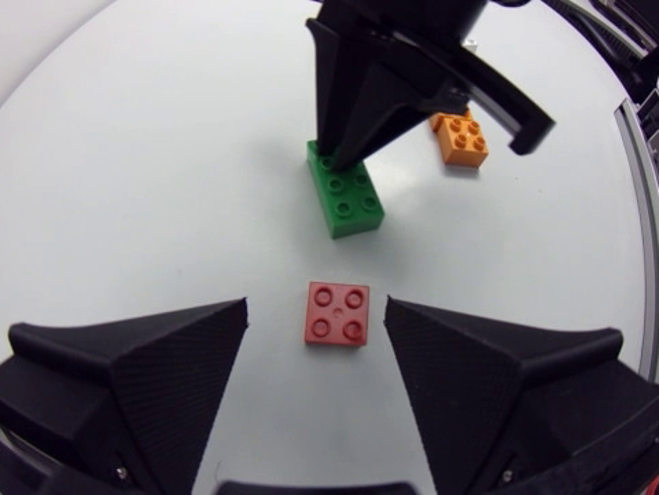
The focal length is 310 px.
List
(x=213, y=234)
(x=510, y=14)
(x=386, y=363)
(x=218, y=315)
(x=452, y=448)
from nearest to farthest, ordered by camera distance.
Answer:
(x=452, y=448) → (x=218, y=315) → (x=386, y=363) → (x=213, y=234) → (x=510, y=14)

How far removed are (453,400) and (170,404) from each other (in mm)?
75

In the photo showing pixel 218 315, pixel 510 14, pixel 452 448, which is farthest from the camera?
pixel 510 14

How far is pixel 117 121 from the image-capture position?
0.218m

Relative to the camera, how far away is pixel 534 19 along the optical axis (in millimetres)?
374

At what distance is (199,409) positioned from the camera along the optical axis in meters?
0.082

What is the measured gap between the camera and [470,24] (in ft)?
0.331

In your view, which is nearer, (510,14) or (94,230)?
(94,230)

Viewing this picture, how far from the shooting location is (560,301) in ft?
0.601

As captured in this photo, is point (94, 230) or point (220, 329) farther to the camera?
point (94, 230)

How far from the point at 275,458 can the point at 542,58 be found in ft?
1.765

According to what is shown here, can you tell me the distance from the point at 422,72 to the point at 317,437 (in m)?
0.183

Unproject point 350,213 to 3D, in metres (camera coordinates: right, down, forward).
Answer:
(0.012, -0.019, 0.177)

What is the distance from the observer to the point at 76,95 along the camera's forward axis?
0.765 feet

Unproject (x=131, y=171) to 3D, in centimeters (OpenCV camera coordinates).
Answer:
(-15.3, -5.7, 20.0)

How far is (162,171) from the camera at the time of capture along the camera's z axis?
202 millimetres

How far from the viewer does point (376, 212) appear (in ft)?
0.586

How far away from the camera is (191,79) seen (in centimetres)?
23.9

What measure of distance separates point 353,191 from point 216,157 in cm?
10.4

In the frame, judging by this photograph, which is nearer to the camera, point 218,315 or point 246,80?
point 218,315

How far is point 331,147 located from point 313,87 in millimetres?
92

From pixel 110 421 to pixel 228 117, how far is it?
0.230m

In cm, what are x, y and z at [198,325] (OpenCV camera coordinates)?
(-3.7, 2.3, 8.1)
